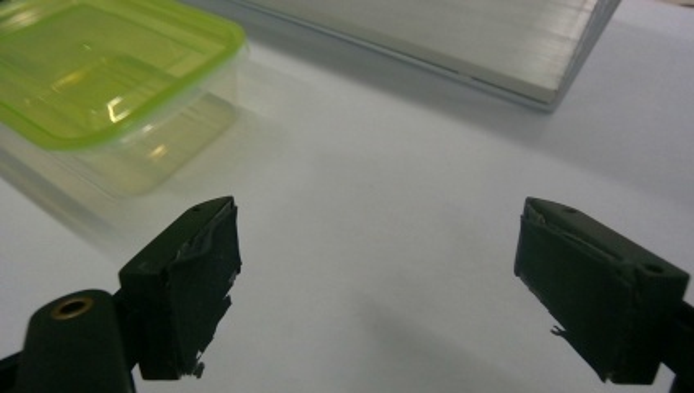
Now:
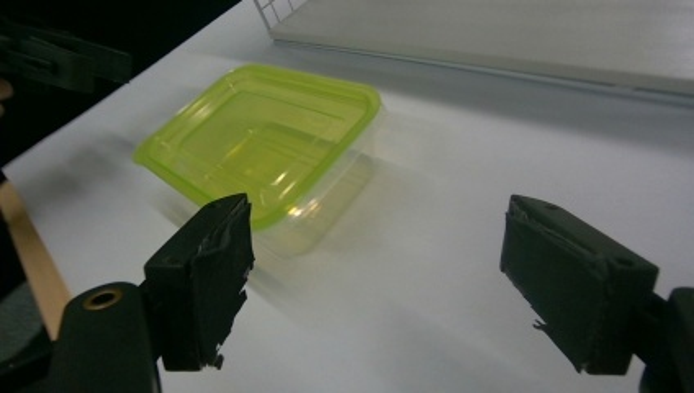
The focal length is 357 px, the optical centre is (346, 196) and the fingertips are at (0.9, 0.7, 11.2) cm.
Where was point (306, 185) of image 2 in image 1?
[140, 112]
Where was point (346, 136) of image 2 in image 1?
[197, 65]
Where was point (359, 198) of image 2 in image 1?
[214, 143]
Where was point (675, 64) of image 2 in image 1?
[517, 66]
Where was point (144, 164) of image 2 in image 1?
out of view
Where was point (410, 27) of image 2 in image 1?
out of view
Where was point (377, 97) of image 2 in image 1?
[241, 35]
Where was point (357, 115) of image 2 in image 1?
[216, 50]
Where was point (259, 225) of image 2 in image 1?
[71, 144]
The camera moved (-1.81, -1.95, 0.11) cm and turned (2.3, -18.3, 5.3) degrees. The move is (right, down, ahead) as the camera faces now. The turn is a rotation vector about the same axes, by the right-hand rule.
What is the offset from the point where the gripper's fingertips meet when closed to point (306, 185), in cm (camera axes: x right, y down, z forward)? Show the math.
Same point in image 1: (140, 112)
Lens distortion: small
Corrected for the turn = (140, 112) rotated by (-2.3, 18.3, -5.3) degrees = (268, 148)
Shift in x = 268 − 306 = -38 px
Pixels from centre = 268 − 346 = -78 px
Depth = (focal length × move right − pixels from centre × move ahead) ÷ shift = (357 × (-1.81) − (-78) × 0.11) ÷ (-38) = (-646.17 − (-8.58)) ÷ (-38) = -637.59 ÷ (-38) = 16.8 cm
Right of the camera = (x − centre x) × depth ÷ focal length = (306 − 346) × 16.8 ÷ 357 = -1.9 cm
Down from the camera = (y − centre y) × depth ÷ focal length = (185 − 196) × 16.8 ÷ 357 = -0.5 cm
Offset = (right, down, depth) − fingertips = (-1.9, -0.5, 16.8) − (0.9, 0.7, 11.2) = (-2.8, -1.2, 5.6) cm
Is that point where the fingertips would close? no
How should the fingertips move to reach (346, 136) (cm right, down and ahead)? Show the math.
Same point in image 1: (197, 65)
Lens distortion: small
Corrected for the turn = (197, 65) rotated by (-2.3, 18.3, -5.3) degrees = (310, 99)
Shift in y = 99 − 136 = -37 px
Pixels from centre = 99 − 196 = -97 px
Depth = (focal length × move down − pixels from centre × move ahead) ÷ shift = (357 × (-1.95) − (-97) × 0.11) ÷ (-37) = (-696.15 − (-10.67)) ÷ (-37) = -685.48 ÷ (-37) = 18.5 cm
Right of the camera = (x − centre x) × depth ÷ focal length = (346 − 346) × 18.5 ÷ 357 = 0.0 cm
Down from the camera = (y − centre y) × depth ÷ focal length = (136 − 196) × 18.5 ÷ 357 = -3.1 cm
Offset = (right, down, depth) − fingertips = (0.0, -3.1, 18.5) − (0.9, 0.7, 11.2) = (-0.9, -3.8, 7.3) cm
Is that point where the fingertips would close? no
